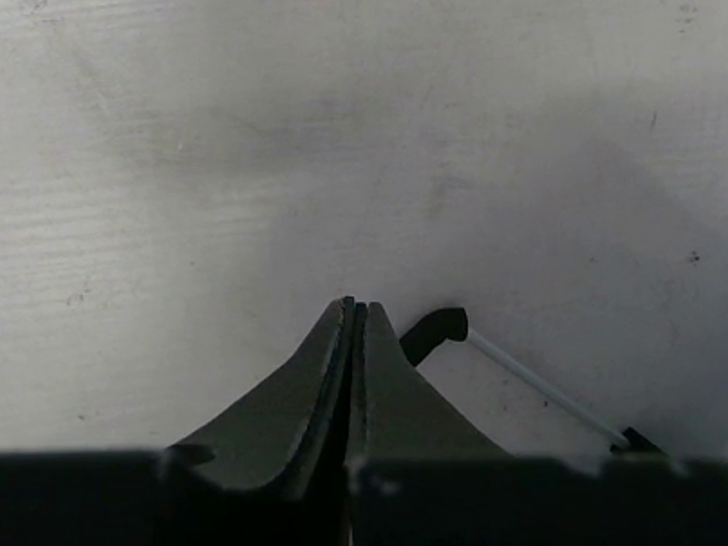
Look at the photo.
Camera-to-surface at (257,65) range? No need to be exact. 8 inches
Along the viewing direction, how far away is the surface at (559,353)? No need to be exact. 10 inches
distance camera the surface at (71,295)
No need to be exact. 8 inches
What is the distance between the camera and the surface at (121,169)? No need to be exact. 8 inches
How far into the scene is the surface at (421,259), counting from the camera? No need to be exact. 9 inches
